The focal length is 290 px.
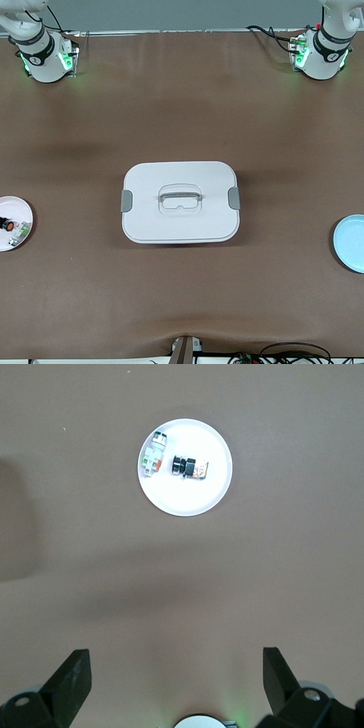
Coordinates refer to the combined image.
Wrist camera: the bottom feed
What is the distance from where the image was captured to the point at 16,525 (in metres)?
0.637

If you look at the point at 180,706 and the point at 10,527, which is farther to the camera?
the point at 180,706

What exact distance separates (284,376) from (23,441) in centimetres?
52.7

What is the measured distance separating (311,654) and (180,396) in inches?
24.22

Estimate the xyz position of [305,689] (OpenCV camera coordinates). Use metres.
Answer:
(0.046, 0.054, 0.107)

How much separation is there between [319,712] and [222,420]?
1.844 ft

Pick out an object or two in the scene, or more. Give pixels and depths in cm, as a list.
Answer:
- pale pink plate [187, 503]: 59.9 cm
- small green-and-white component [153, 455]: 55.5 cm
- orange switch [189, 467]: 57.3 cm

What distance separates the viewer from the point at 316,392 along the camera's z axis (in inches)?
21.46

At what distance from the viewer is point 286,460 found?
22.53 inches

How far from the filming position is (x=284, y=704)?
0.111 m

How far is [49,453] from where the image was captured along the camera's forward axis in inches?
23.79

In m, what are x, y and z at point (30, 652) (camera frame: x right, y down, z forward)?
(-0.350, 0.245, 0.689)

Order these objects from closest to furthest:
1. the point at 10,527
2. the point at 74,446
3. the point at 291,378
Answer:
1. the point at 291,378
2. the point at 74,446
3. the point at 10,527

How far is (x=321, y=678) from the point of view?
2.139ft

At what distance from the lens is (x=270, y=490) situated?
0.585 m

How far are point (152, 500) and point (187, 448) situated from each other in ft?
0.404

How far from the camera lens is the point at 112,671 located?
684 mm

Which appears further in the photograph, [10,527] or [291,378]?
[10,527]
